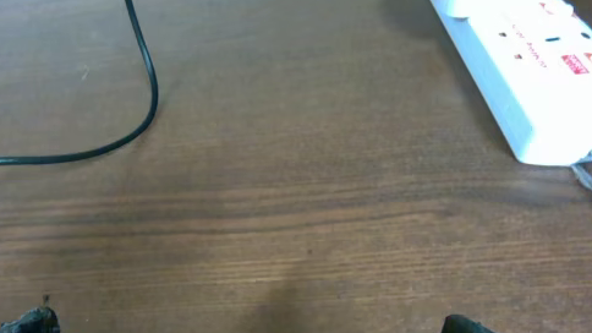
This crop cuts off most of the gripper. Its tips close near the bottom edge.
Q: As viewed from the wrist camera, by how much is the white adapter @ column 564, row 93 above or below the gripper's line?
A. up: 0.03 meters
B. down: 0.03 meters
A: A. up: 0.03 meters
Q: Horizontally speaking, is the white adapter @ column 564, row 93 right of the tool tip?
A. Yes
B. No
A: A. Yes
Q: What's the camera's distance to the white adapter @ column 564, row 93?
A. 0.10 meters
B. 0.05 meters
C. 0.02 meters
D. 0.20 meters
A: D. 0.20 meters
